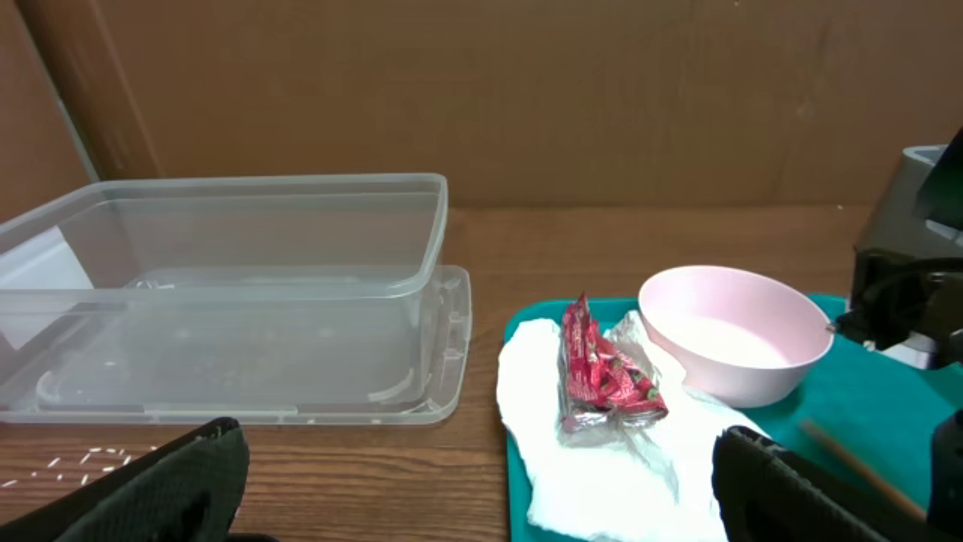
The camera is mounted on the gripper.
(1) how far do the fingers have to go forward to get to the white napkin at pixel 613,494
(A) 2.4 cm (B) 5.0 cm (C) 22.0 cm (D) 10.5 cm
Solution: (D) 10.5 cm
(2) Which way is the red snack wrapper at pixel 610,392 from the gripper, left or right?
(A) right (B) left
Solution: (A) right
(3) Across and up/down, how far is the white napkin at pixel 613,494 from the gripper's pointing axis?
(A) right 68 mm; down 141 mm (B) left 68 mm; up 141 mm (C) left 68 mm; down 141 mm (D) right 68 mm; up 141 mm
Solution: (A) right 68 mm; down 141 mm
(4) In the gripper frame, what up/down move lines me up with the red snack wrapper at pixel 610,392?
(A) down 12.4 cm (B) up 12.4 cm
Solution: (A) down 12.4 cm
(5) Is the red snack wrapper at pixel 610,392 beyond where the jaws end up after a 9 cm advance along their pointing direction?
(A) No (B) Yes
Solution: (B) Yes
